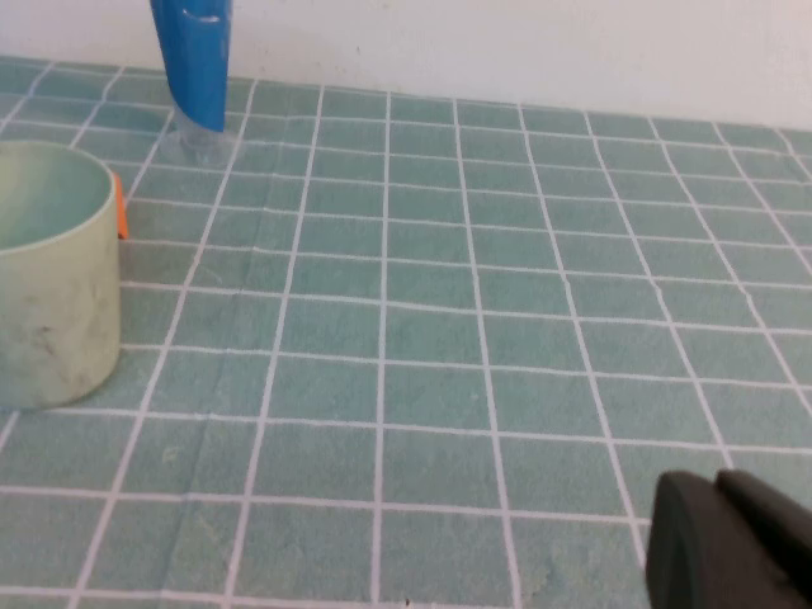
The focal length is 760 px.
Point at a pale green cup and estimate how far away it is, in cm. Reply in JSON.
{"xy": [60, 298], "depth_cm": 27.3}
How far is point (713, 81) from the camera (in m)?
0.571
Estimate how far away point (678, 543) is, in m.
0.098
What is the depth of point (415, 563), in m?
0.273
